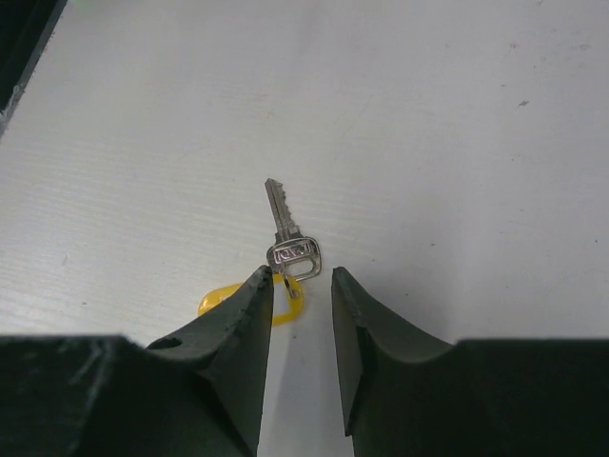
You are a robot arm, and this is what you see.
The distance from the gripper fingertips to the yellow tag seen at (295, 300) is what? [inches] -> about 1in
